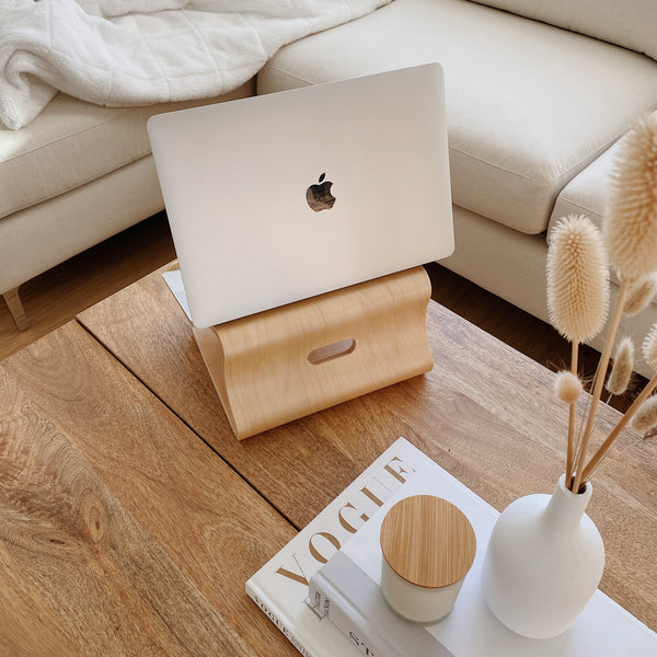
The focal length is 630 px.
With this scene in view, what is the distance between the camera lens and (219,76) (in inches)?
56.2

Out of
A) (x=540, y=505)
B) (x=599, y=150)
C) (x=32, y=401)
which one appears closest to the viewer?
(x=540, y=505)

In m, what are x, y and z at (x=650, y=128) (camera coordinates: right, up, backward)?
(0.15, 0.09, -0.29)

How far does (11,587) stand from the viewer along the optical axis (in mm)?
607

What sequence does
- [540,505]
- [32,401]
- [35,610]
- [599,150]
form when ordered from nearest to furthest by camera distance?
[540,505]
[35,610]
[32,401]
[599,150]

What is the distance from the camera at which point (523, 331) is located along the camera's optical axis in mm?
1447

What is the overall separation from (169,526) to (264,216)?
0.34 metres

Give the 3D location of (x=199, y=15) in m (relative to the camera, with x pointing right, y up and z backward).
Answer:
(-0.31, 0.75, -1.50)

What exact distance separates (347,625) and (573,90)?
1.16 meters

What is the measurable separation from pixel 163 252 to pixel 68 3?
595 millimetres

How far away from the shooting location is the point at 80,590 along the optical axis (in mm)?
604

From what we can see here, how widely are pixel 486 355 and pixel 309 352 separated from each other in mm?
248

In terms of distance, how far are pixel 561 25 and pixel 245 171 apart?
122 cm

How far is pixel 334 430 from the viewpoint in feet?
2.47

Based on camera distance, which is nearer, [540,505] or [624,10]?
[540,505]

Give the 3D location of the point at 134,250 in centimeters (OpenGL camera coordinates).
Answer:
(-51, 21, -166)

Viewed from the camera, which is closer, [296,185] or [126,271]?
[296,185]

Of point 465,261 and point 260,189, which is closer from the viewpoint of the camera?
point 260,189

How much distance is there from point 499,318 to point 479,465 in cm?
82

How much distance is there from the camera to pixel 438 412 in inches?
30.4

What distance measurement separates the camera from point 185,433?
0.74 metres

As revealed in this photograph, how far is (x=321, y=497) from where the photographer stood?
69cm

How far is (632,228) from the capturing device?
30cm
